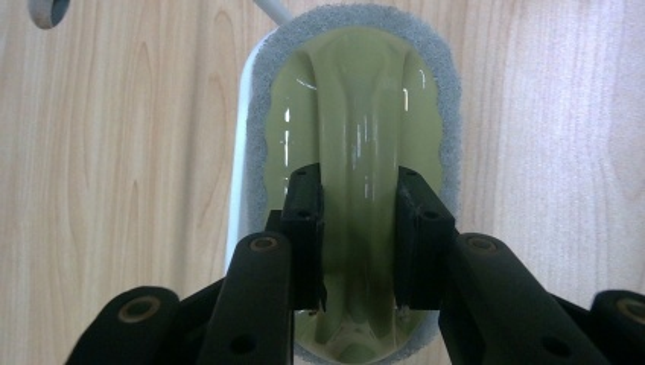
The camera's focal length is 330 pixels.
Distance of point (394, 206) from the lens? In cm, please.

The camera is 8.9 cm from point (394, 206).

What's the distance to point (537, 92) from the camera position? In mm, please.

Looks like 154 mm.

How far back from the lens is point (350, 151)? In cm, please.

I'd estimate 8.9 cm.

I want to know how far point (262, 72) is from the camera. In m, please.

0.122 m from the camera.

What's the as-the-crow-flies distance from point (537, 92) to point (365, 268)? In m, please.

I'd say 0.129 m.

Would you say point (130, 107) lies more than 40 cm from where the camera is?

Nope

